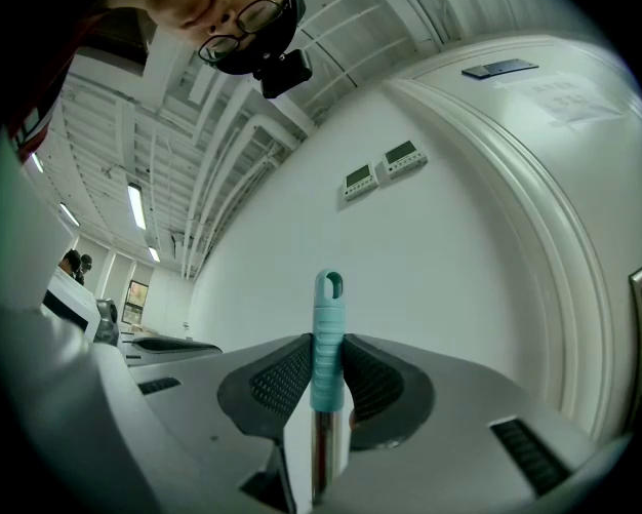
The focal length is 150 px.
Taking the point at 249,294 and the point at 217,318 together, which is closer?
the point at 249,294

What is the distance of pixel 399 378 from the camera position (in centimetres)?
5.0

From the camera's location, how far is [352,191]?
345mm

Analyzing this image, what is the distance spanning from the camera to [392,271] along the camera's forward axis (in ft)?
0.754

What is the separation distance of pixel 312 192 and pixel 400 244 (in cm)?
38.5

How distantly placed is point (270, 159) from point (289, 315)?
114.8cm

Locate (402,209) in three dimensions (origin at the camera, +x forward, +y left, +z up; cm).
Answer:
(25.2, -14.7, 8.5)

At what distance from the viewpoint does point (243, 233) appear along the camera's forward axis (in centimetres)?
104.3

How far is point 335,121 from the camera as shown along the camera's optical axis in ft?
2.244

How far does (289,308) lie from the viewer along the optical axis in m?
0.376

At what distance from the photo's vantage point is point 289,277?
0.421 meters

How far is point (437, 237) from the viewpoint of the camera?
19.5 centimetres

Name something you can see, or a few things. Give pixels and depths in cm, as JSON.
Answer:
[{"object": "mop", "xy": [326, 306], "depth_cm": 10.4}]

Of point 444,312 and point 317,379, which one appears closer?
point 317,379

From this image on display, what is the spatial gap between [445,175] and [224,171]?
5.128 ft

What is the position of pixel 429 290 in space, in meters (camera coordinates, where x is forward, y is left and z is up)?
(0.182, -0.147, -0.046)

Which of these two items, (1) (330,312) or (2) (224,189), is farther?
(2) (224,189)

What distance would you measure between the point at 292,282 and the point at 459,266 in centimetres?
35.8
